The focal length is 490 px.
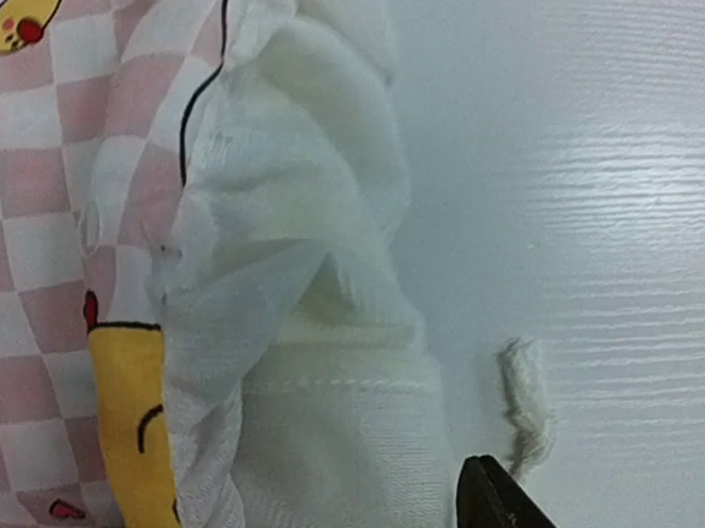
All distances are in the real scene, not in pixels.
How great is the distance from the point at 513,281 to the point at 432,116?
7.1 centimetres

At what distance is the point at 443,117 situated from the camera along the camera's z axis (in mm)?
184

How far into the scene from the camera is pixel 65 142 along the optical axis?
169 millimetres

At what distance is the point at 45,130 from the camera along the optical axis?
168mm

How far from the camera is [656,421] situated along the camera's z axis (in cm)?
16.5

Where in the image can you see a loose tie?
(524, 398)

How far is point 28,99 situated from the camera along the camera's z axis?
16.7cm

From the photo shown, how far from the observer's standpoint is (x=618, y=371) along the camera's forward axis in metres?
0.169

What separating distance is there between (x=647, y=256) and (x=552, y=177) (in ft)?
0.161

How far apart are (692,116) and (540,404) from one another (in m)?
0.130

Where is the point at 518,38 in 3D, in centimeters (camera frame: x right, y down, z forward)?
(6.8, -9.0, 17.6)

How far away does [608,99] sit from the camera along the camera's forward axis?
6.62 inches

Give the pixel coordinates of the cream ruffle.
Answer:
[317, 181]

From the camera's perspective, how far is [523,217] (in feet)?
0.582

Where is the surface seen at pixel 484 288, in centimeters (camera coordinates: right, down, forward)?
(4.9, 1.0, 18.1)
